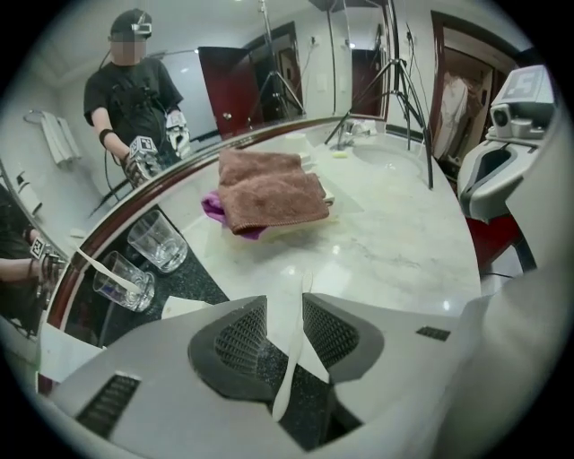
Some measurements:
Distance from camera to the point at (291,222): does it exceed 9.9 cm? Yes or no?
Yes

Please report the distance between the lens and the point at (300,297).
About 16.5 cm.

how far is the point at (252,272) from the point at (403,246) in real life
My estimate is 26.0 cm.

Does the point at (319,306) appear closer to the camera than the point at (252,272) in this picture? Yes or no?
Yes

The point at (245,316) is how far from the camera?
Its depth is about 7.6 cm.

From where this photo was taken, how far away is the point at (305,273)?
Roughly 18.8 cm.

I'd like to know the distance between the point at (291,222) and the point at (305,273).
That's roughly 7.7 cm.

